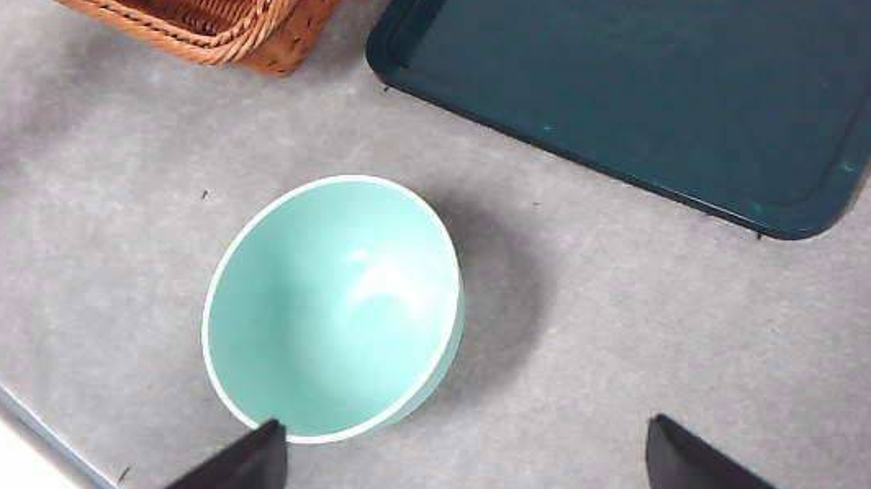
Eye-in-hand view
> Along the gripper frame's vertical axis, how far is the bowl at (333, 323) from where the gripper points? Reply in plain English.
The up/down move of the end effector in its own frame that lines it up with the bowl at (333, 323) is 0.090 metres down.
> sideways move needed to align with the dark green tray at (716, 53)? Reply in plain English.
Compared with the fingertips, the dark green tray at (716, 53) sits off to the side by 0.122 metres right.
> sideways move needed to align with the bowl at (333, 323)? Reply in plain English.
Compared with the fingertips, the bowl at (333, 323) sits off to the side by 0.067 metres left.
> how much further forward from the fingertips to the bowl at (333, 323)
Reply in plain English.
The forward distance from the fingertips along the approach axis to the bowl at (333, 323) is 0.233 metres.
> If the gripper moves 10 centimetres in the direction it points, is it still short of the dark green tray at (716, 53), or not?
Yes.
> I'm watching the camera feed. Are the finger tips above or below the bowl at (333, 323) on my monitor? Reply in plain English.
The finger tips appear below the bowl at (333, 323) in the image.
